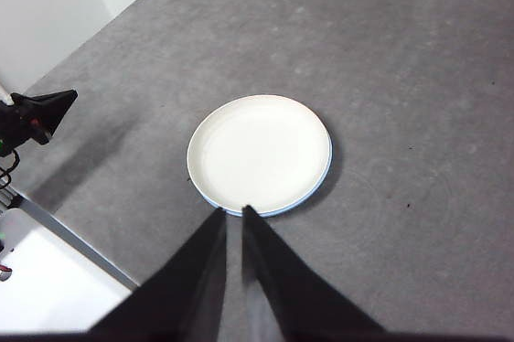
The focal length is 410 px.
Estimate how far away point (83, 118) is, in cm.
76.0
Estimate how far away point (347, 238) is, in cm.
49.0
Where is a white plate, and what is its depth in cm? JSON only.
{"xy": [258, 154], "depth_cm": 59.6}
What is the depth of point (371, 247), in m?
0.48
